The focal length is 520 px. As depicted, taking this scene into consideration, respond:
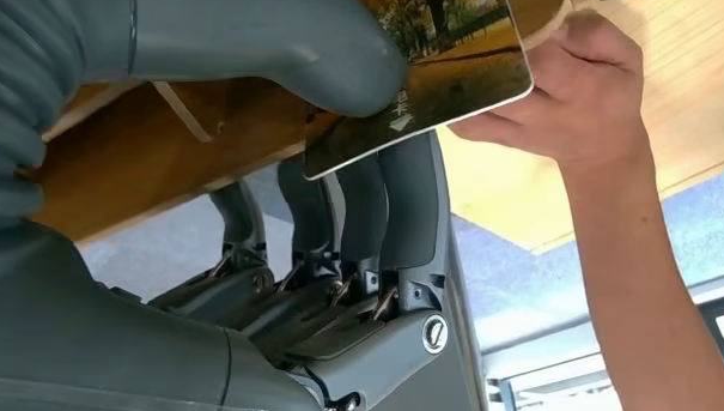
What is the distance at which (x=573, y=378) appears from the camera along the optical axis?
264.2 centimetres

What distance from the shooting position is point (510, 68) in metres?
0.114

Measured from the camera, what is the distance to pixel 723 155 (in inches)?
16.50

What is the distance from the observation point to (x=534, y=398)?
2739mm

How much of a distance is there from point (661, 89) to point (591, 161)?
7.6 centimetres

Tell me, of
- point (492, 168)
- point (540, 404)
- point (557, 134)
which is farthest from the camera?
point (540, 404)

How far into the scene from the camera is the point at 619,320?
0.339 meters

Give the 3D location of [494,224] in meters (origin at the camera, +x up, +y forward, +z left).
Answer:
(-0.018, 0.485, -0.125)

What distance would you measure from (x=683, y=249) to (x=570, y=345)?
2.290 feet

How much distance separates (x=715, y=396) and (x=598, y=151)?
0.173 m

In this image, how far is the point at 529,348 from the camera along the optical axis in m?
2.524

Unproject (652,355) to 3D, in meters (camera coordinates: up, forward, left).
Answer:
(-0.097, 0.328, -0.189)

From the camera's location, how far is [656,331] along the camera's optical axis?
327 mm

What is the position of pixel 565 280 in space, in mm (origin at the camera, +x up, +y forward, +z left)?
(-301, 2030, -811)

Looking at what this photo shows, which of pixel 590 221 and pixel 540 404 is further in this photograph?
pixel 540 404

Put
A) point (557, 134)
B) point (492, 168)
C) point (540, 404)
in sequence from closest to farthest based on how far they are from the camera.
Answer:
point (557, 134) → point (492, 168) → point (540, 404)

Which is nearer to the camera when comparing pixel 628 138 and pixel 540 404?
pixel 628 138

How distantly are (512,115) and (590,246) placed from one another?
4.67 inches

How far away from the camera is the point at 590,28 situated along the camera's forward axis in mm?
281

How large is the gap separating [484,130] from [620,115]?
0.083 meters

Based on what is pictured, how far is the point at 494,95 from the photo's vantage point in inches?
4.52

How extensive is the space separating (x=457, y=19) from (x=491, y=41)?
1.1 centimetres

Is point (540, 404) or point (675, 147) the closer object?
point (675, 147)
